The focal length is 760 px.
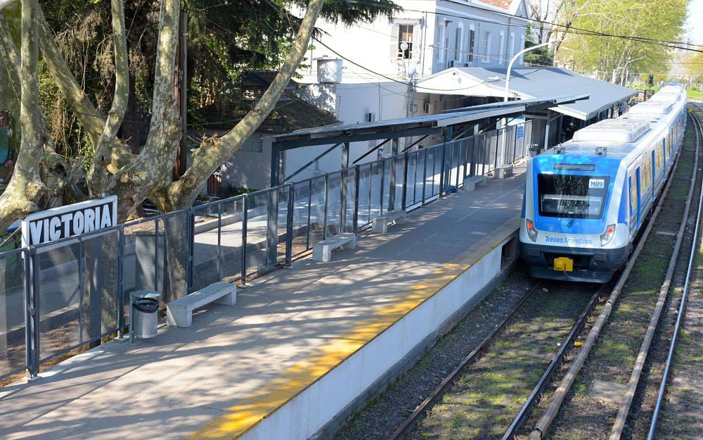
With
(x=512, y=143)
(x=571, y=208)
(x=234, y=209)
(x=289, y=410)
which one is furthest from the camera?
(x=512, y=143)

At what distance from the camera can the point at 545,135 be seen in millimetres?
35562

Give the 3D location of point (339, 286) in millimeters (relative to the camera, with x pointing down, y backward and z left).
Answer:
(1143, -12961, 211)

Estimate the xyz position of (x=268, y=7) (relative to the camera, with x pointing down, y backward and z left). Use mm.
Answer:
(-5210, -18578, 2044)

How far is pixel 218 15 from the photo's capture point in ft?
58.1

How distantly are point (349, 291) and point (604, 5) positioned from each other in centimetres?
6307

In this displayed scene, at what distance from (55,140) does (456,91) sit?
19152 mm

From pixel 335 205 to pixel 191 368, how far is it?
7.12 meters

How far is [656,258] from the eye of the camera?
18719 mm

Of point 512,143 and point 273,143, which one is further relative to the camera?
point 512,143

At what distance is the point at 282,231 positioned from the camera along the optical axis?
14.1m

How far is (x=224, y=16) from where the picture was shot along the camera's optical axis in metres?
17.8

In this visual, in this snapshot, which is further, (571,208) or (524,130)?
(524,130)

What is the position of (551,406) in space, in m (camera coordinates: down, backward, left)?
(2.51, -10.18, -2.69)

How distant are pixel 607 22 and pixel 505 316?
2518 inches

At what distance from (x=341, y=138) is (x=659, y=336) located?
747 centimetres

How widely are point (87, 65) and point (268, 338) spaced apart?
11477mm

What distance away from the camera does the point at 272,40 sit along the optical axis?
18.9 meters

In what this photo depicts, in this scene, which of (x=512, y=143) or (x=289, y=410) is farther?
(x=512, y=143)

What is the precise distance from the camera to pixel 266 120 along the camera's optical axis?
82.8 feet

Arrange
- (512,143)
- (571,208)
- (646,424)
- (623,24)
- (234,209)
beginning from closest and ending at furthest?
1. (646,424)
2. (234,209)
3. (571,208)
4. (512,143)
5. (623,24)

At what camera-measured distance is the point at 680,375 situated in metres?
11.6

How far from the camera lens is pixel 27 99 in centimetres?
940
